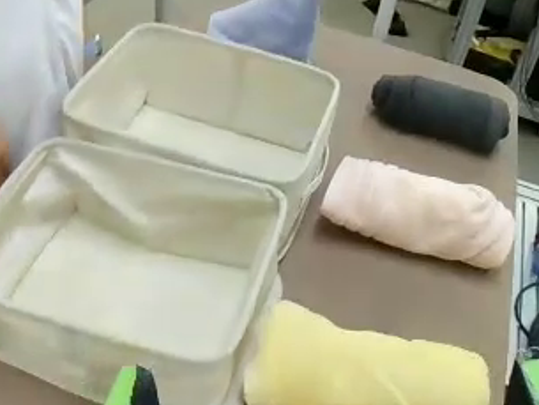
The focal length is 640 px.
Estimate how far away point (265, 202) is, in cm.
63.5
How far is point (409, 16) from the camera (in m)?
3.17
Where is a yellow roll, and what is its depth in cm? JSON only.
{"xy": [366, 370], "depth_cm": 57.2}
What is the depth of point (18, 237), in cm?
64.6
